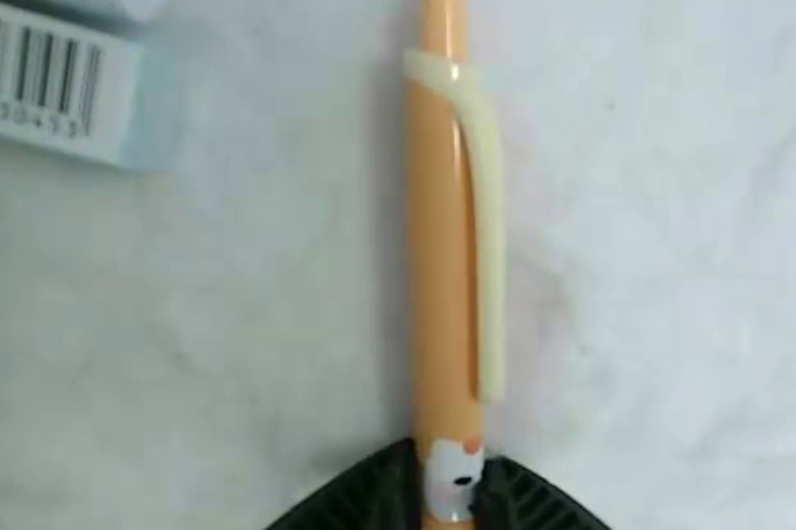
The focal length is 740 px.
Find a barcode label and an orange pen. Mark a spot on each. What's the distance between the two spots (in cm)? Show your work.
Barcode label: pixel (33, 66), depth ≈ 10.6 cm
Orange pen: pixel (445, 255), depth ≈ 11.9 cm
Difference across the image ≈ 6.3 cm
Depth difference = 11.9 − 10.6 = 1.3 cm
Straight-line distance = √(difference across the image² + depth difference²) = √(6.3² + 1.3²) = 6.4 cm
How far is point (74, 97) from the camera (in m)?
0.107
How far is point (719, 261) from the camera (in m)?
0.126
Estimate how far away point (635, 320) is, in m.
0.129
